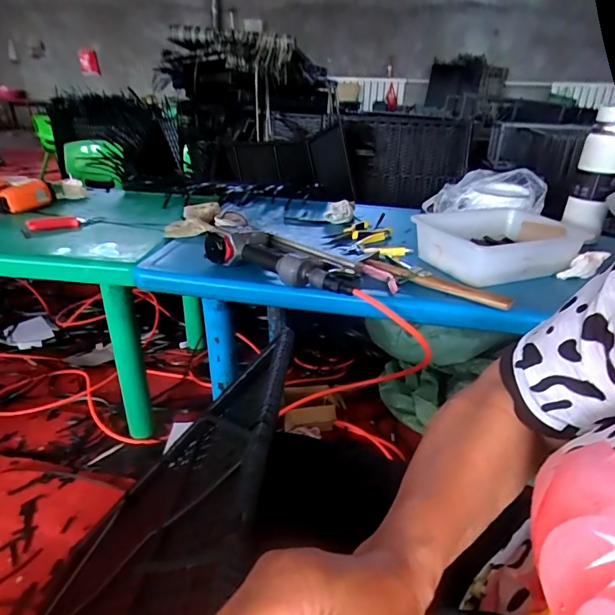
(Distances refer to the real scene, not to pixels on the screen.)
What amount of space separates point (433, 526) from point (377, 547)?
0.04 m

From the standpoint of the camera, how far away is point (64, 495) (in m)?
0.92

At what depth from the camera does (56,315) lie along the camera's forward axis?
5.261 feet

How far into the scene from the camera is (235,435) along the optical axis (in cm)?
49.3

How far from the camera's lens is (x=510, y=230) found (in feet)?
3.05

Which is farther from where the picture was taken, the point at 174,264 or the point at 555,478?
the point at 174,264

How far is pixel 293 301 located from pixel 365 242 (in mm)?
279

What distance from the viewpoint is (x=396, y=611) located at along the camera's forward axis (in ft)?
0.67

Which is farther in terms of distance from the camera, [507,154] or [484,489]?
[507,154]

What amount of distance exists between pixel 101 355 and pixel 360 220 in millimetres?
924

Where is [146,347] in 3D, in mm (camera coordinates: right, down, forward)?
(-517, 129, 1428)

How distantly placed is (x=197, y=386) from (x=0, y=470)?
0.49 metres

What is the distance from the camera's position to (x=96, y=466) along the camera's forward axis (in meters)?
0.99

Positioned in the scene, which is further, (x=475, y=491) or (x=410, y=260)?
(x=410, y=260)

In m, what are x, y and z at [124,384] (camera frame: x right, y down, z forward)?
(-0.426, 0.178, 1.034)

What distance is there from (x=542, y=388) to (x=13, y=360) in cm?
151.5

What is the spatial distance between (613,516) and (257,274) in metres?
0.63

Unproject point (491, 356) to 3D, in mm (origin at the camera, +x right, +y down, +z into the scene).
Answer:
(504, 134, 1221)

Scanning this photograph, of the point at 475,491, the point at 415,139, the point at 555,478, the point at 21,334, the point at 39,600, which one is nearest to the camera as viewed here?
the point at 555,478

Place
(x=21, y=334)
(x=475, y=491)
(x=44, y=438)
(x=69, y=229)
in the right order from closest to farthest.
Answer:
(x=475, y=491)
(x=69, y=229)
(x=44, y=438)
(x=21, y=334)

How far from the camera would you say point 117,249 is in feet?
2.90

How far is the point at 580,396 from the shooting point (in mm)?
264

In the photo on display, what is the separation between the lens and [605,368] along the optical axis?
24.8 cm
